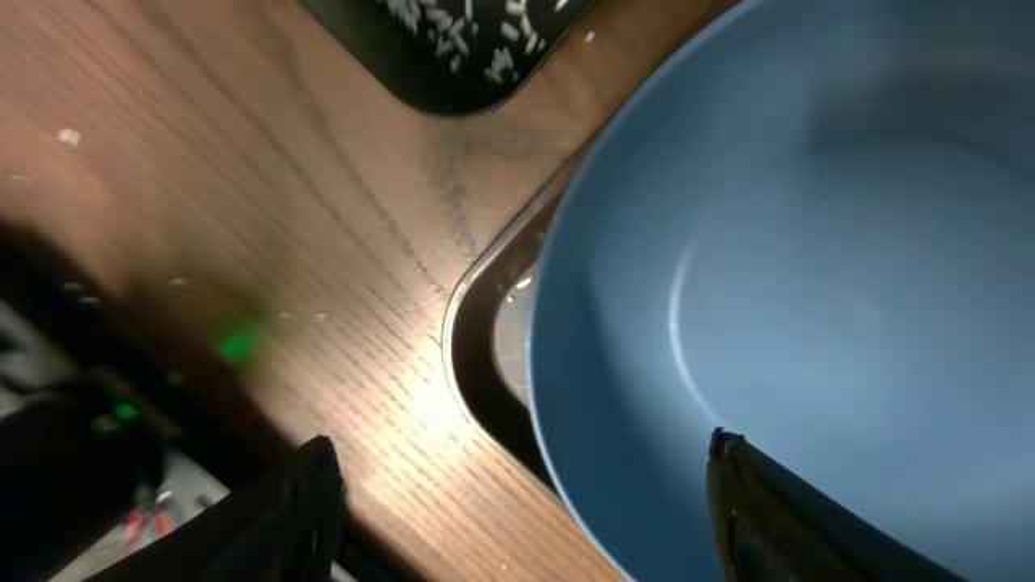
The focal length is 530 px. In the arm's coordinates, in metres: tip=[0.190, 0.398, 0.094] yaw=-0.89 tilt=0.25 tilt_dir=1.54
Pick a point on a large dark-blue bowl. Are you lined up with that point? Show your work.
Large dark-blue bowl: at (809, 307)
Spot straight below the gripper: (557, 342)
Offset right in the picture ~ 0.083 m
Offset up in the picture ~ 0.007 m
Picture right, in the arm's axes = (cos(yaw), sin(yaw)) = (cos(-0.89), sin(-0.89)) = (0.629, -0.777)
Picture up, in the arm's axes = (-sin(yaw), cos(yaw)) = (0.777, 0.629)
Move = offset right * picture right + offset up * picture up = 0.083 * (0.629, -0.777) + 0.007 * (0.777, 0.629) = (0.058, -0.060) m
Goal = tip + move = (0.190, 0.398) + (0.058, -0.060) = (0.248, 0.338) m
Length of the move = sqrt(0.058**2 + (-0.060)**2) = 0.083 m
Lined up (within 0.02 m)? 0.083 >= 0.02, so no
